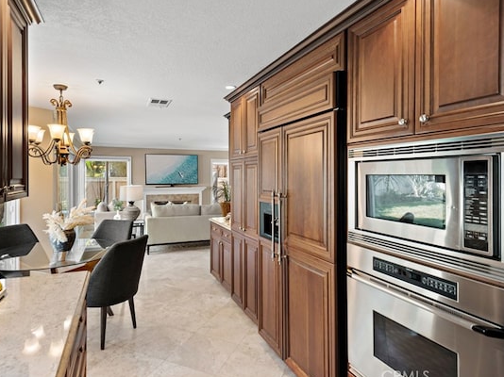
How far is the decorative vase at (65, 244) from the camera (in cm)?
281.2
